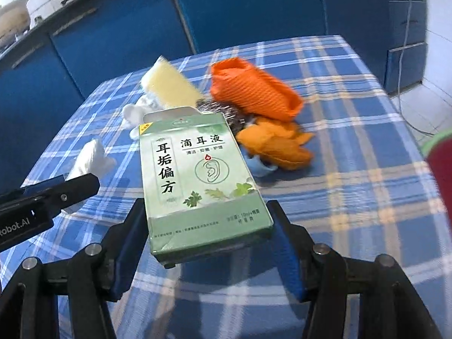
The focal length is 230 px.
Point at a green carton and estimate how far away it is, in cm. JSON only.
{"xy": [205, 206], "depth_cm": 10.2}
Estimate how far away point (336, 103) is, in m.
0.223
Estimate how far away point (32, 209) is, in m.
0.094
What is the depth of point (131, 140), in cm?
29.6
